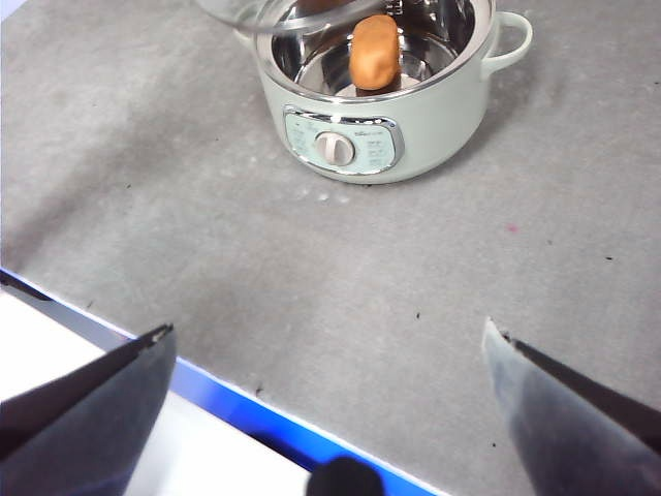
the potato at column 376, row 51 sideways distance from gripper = 4.0 cm to the right
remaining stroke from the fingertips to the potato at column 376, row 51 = 40.7 cm
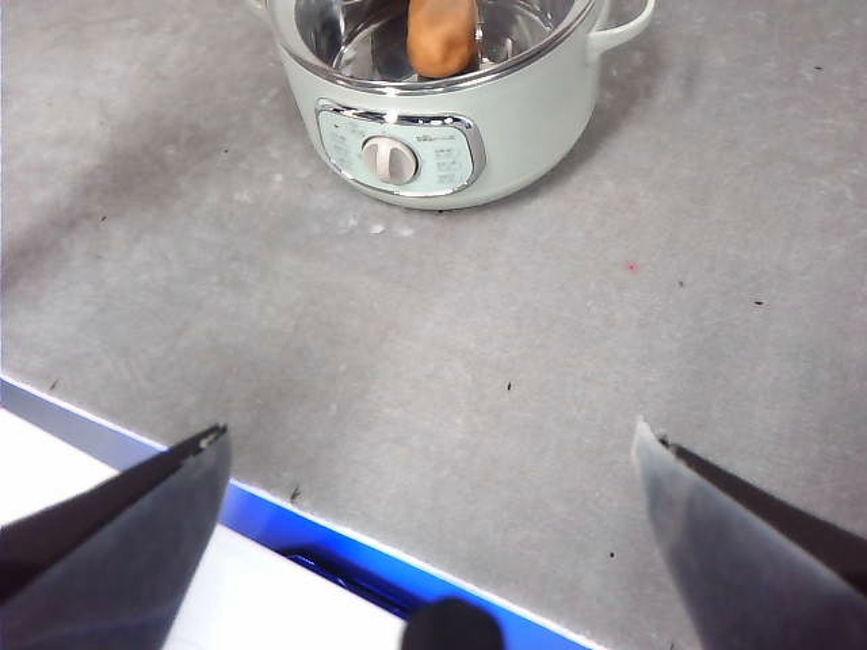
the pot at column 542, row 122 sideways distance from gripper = 7.0 cm to the right
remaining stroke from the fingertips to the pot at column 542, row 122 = 33.5 cm
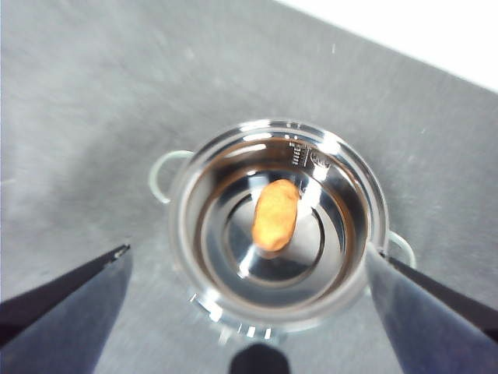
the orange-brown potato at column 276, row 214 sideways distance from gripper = 2.6 cm to the right
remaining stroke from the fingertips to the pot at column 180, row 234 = 22.2 cm
